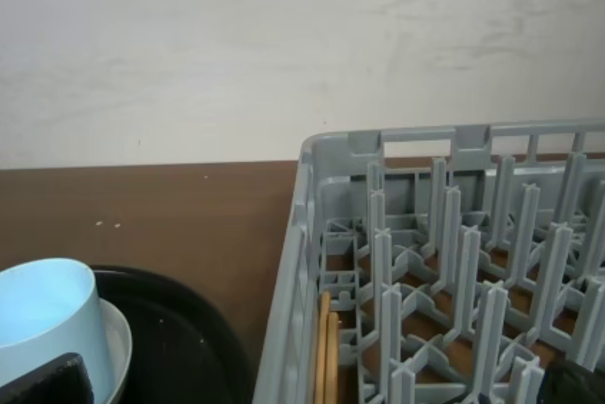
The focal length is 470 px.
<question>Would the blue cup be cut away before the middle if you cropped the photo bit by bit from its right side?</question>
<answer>No.</answer>
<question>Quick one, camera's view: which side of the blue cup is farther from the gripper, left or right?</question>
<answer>Left.</answer>
